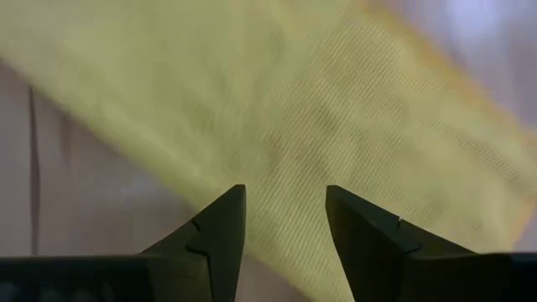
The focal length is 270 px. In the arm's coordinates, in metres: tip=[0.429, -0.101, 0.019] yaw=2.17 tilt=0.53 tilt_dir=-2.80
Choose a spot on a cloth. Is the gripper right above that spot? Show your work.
Cloth: at (336, 126)
Spot straight below the gripper: (279, 196)
Offset right in the image ≈ 0.032 m
Offset up in the image ≈ 0.038 m
Image right, in the arm's axes = (cos(yaw), sin(yaw)) = (cos(2.17), sin(2.17)) = (-0.564, 0.826)
Image up, in the arm's axes = (-sin(yaw), cos(yaw)) = (-0.826, -0.564)
Move = offset right · image right + offset up · image up = 0.032 · (-0.564, 0.826) + 0.038 · (-0.826, -0.564) = (-0.049, 0.005) m
Target = tip + move = (0.429, -0.101) + (-0.049, 0.005) = (0.380, -0.096) m
Distance to move = √((-0.049)² + 0.005²) = 0.049 m
Lined up (within 0.02 m)? 0.049 ≥ 0.02, so no
